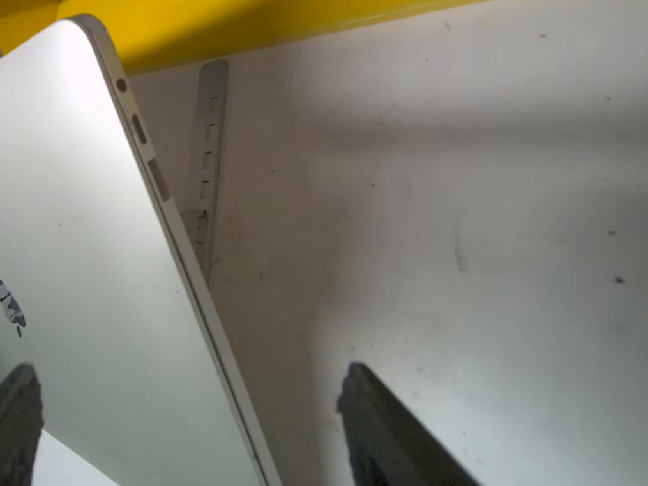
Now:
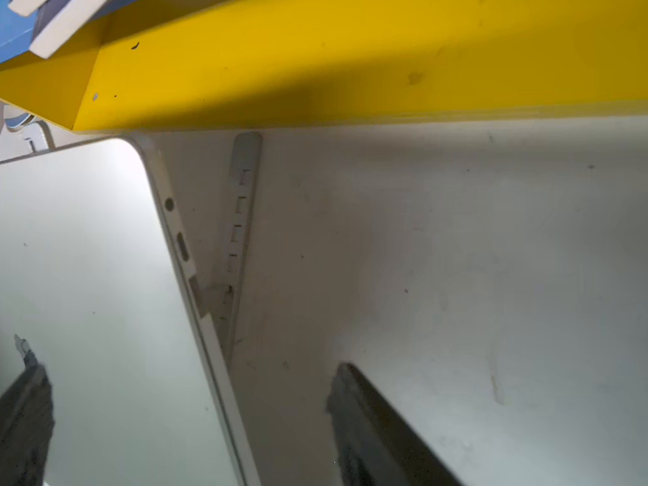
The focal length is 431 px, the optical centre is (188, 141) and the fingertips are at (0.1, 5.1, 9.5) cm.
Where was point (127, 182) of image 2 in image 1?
[77, 69]
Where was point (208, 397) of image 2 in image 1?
[178, 282]
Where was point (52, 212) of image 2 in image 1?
[8, 129]
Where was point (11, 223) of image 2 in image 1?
out of view
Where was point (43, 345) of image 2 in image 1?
[17, 280]
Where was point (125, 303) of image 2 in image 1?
[89, 205]
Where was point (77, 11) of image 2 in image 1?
out of view
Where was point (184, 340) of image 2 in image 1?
[150, 228]
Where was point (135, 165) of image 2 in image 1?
[84, 47]
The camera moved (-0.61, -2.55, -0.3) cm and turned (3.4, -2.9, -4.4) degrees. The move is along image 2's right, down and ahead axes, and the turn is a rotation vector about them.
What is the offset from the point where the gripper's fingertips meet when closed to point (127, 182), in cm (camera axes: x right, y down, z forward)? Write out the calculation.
Same point in image 1: (77, 69)
Lens distortion: small
Without the rotation = (77, 69) rotated by (-3.4, 2.9, 4.4) degrees = (106, 88)
Parallax in y = 88 - 182 = -94 px
Pixels from centre = 88 - 141 = -53 px
Depth = (focal length · move down - pixels from centre · move ahead) / parallax = (431 · (-2.55) - (-53) · (-0.3)) / (-94) = (-1099.05 - 15.9) / (-94) = -1114.95 / (-94) = 11.9 cm
Right of the camera = (x - centre x) · depth / focal length = (127 - 188) · 11.9 / 431 = -1.7 cm
Down from the camera = (y - centre y) · depth / focal length = (182 - 141) · 11.9 / 431 = 1.1 cm
Offset = (right, down, depth) - fingertips = (-1.7, 1.1, 11.9) - (0.1, 5.1, 9.5) = (-1.8, -4.0, 2.4) cm
Between the fingers? no
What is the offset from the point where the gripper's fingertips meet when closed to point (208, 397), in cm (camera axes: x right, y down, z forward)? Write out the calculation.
Same point in image 1: (178, 282)
Lens distortion: small, but non-square pixels can throw off triangulation
Depth ≈ 13.1 cm
Right of the camera ≈ 0.6 cm
Down from the camera ≈ 7.3 cm
Offset = (right, down, depth) - fingertips = (0.6, 7.3, 13.1) - (0.1, 5.1, 9.5) = (0.5, 2.2, 3.6) cm
Between the fingers? no
